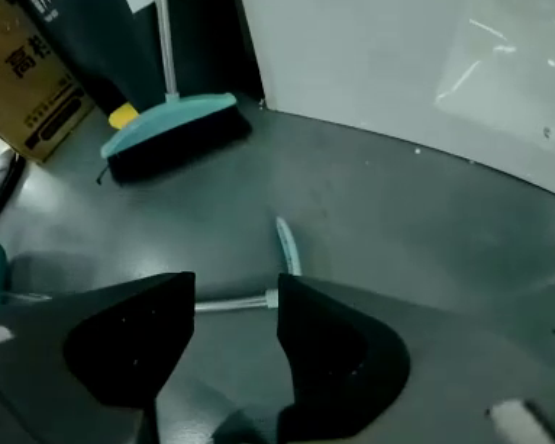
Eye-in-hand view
1. Which has the lower depth value, pixel (65, 135) or pixel (99, 163)? Use a full sentence.
Pixel (65, 135) and pixel (99, 163) differ in depth, and the closer of them is pixel (99, 163).
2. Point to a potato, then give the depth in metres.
I can't tell, because I don't see any potato.
3. Determine whether pixel (174, 261) or pixel (296, 125) is closer to the camera. Use a full sentence.
Weighing pixel (174, 261) against pixel (296, 125) for camera distance, the nearer is pixel (174, 261).
